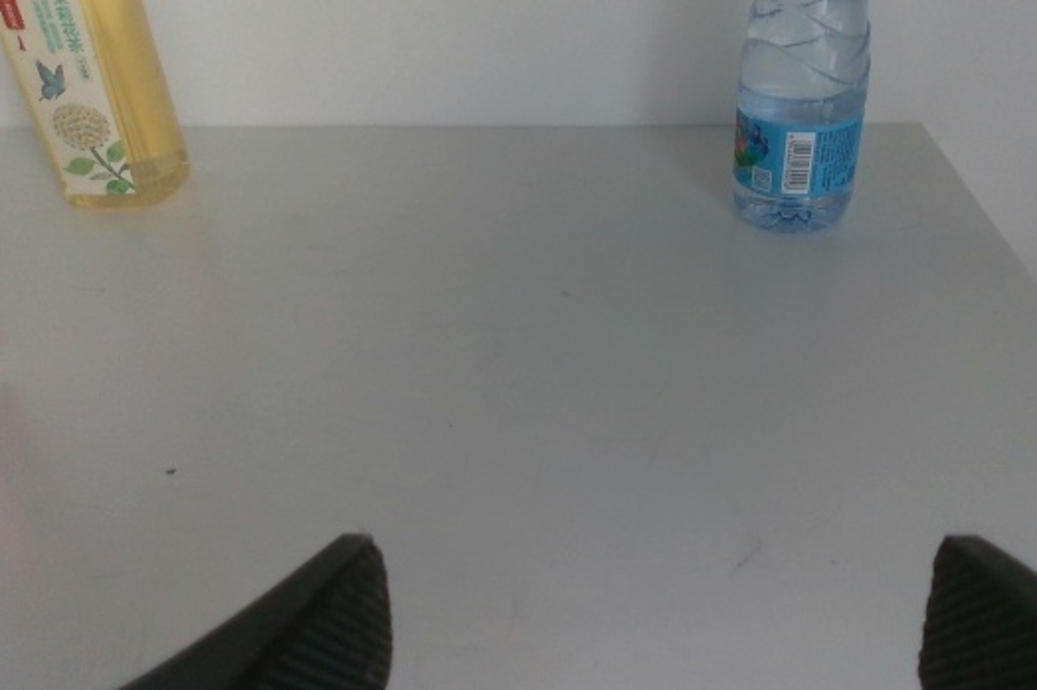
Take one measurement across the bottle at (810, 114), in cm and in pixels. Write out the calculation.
Actual size ~ 6.1 cm
Edge pixels: (739, 110), (861, 118)
Size in the image = sqrt((861 - 739)**2 + (118 - 110)**2) = 122 px
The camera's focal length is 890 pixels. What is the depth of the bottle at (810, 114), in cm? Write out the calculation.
Depth = focal length * actual size / size in the image = 890 * 6.1 / 122 = 44.5 cm
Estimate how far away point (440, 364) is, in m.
0.395
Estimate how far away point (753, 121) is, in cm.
45.2
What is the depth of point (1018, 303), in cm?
43.9
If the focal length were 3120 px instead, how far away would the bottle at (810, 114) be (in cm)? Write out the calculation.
Depth = focal length * actual size / size in the image = 3120 * 6.1 / 122 = 156.0 cm
